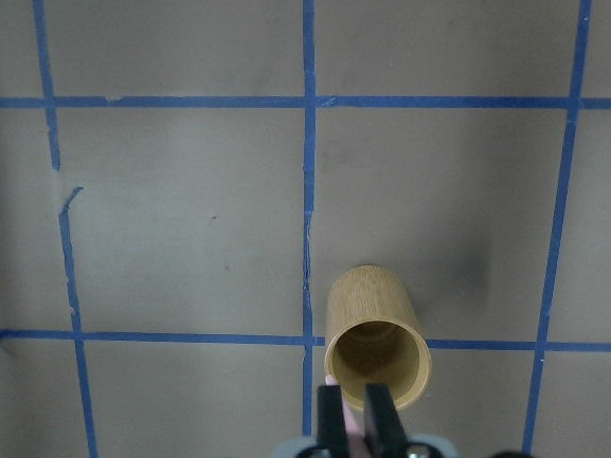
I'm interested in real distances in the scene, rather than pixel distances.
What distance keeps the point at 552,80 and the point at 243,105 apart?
27.7 centimetres

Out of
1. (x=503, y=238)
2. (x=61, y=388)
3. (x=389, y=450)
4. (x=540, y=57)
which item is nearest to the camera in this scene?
(x=389, y=450)

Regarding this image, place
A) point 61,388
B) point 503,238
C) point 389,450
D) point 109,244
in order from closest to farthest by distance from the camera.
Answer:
point 389,450, point 503,238, point 109,244, point 61,388

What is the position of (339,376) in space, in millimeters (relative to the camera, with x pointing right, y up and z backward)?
(28, -120, -398)

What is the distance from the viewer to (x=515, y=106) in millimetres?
439

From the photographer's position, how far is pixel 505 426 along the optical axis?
1.688 ft

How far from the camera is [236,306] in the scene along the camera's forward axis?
0.504 metres

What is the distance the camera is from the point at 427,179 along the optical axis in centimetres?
46.0

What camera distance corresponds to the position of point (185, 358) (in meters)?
0.522

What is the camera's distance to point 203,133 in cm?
46.5

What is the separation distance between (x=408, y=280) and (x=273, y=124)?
20.0cm

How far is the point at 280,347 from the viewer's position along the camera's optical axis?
0.511 m

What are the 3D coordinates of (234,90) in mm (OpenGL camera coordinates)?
(-65, 127, -453)

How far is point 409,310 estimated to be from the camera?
15.99 inches

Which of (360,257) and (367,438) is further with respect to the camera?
(360,257)

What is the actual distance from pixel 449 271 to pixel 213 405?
289mm

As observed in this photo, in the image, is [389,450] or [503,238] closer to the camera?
[389,450]

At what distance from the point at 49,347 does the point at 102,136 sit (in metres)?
0.237

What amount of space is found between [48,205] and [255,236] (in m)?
0.208

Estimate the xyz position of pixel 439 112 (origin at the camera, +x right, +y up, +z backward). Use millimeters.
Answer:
(122, 105, -445)

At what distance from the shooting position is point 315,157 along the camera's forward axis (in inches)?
18.21

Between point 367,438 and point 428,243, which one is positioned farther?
point 428,243

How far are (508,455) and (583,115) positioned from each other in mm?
416
